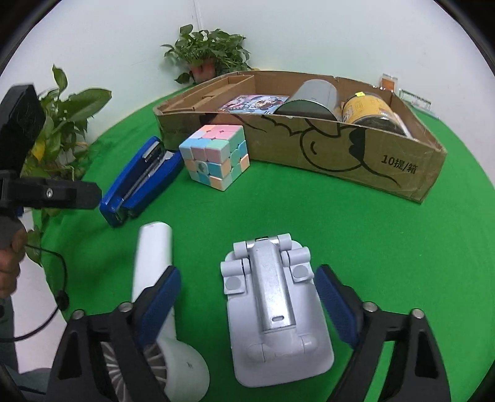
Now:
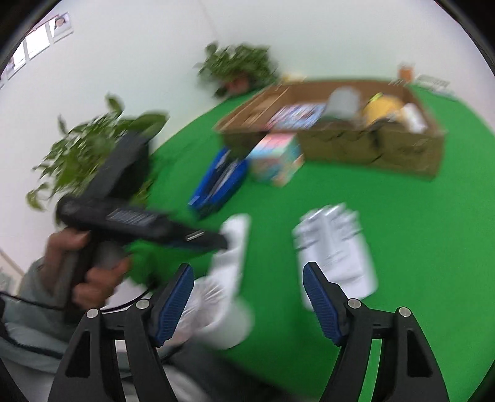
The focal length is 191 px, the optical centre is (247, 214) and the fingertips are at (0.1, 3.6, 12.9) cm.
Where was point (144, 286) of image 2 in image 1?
[54, 301]
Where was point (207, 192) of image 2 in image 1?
[127, 188]
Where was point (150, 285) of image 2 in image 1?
[59, 302]
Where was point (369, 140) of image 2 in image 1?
[352, 141]
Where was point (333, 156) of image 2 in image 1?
[296, 157]
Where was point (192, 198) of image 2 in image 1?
[108, 196]
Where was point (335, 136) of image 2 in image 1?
[304, 129]
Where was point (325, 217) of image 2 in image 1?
[275, 246]
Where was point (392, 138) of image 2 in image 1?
[384, 142]
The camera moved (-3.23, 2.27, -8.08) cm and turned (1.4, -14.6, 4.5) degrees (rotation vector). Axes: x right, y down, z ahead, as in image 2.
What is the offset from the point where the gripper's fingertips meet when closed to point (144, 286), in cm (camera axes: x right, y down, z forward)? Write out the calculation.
Same point in image 1: (54, 301)
Lens distortion: too large to triangulate
Depth ≈ 26.3 cm
Right of the camera ≈ -17.0 cm
Down from the camera ≈ 11.8 cm
Offset = (right, down, depth) − fingertips = (-17.0, 11.8, 26.3) − (0.1, 3.6, 12.9) = (-17.1, 8.2, 13.4) cm
Between the fingers? no
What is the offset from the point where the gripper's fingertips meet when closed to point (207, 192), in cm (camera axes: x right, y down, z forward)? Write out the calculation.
Same point in image 1: (127, 188)
Lens distortion: too large to triangulate
Depth ≈ 31.8 cm
Right of the camera ≈ -6.9 cm
Down from the camera ≈ -3.8 cm
Offset = (right, down, depth) − fingertips = (-6.9, -3.8, 31.8) − (0.1, 3.6, 12.9) = (-7.0, -7.4, 18.9) cm
Between the fingers? no
